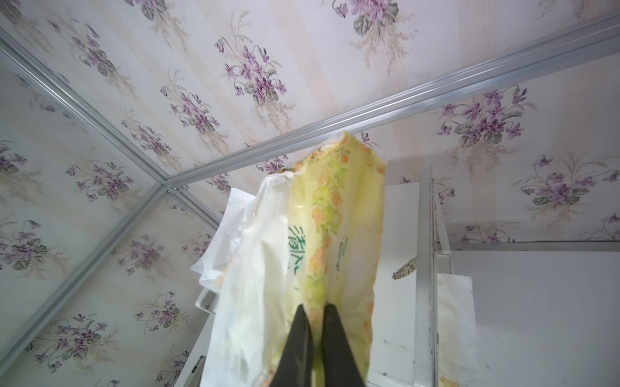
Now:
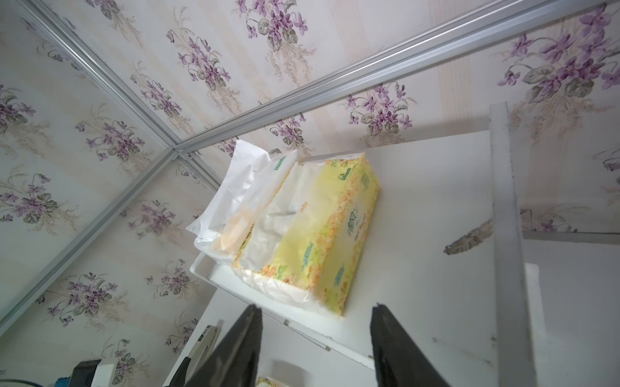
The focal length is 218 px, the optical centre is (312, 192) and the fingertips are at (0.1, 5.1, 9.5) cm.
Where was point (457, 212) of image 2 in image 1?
[400, 246]
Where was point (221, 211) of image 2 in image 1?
[222, 252]
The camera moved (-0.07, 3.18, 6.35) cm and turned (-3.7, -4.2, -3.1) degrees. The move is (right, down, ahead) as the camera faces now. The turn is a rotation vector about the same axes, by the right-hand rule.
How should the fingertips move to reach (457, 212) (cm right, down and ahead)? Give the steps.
Same point in image 1: (400, 246)
Lens distortion: small
With the camera's turn undone = (400, 246) rotated by (3.7, 4.2, 3.1) degrees = (415, 238)
Shift in x = 415 − 457 = -42 px
Pixels from centre = 415 − 312 = 103 px
Depth = (focal length × move right − pixels from centre × move ahead) ÷ shift = (218 × (-0.07) − 103 × 6.35) ÷ (-42) = (-15.26 − 654.05) ÷ (-42) = -669.31 ÷ (-42) = 15.9 cm
Right of the camera ≈ 10.6 cm
Down from the camera ≈ 1.3 cm
Offset = (right, down, depth) − fingertips = (10.6, 1.3, 15.9) − (0.1, 5.1, 9.5) = (10.5, -3.8, 6.4) cm
Between the fingers? no
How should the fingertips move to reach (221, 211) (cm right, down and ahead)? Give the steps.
Same point in image 1: (222, 252)
Lens distortion: small, but non-square pixels can throw off triangulation
Depth ≈ 25.6 cm
Right of the camera = (x − centre x) × depth ÷ focal length = (221 − 312) × 25.6 ÷ 218 = -10.7 cm
Down from the camera = (y − centre y) × depth ÷ focal length = (211 − 192) × 25.6 ÷ 218 = 2.2 cm
Offset = (right, down, depth) − fingertips = (-10.7, 2.2, 25.6) − (0.1, 5.1, 9.5) = (-10.8, -2.9, 16.1) cm
Between the fingers? no
